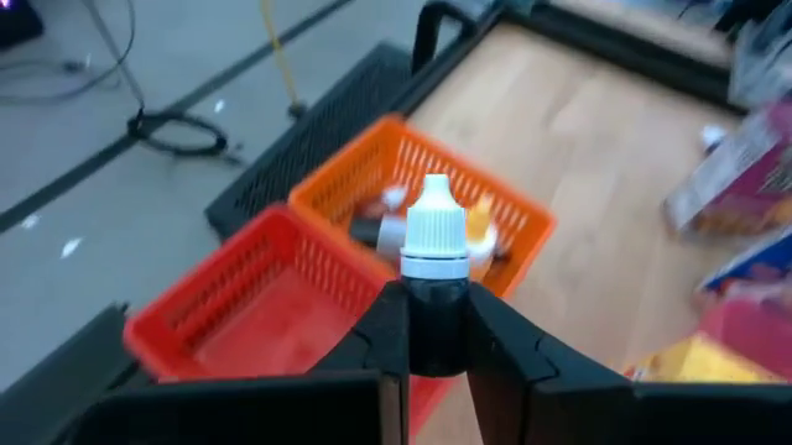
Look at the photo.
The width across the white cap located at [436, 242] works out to 0.014m.
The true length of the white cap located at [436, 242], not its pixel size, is 0.026m.
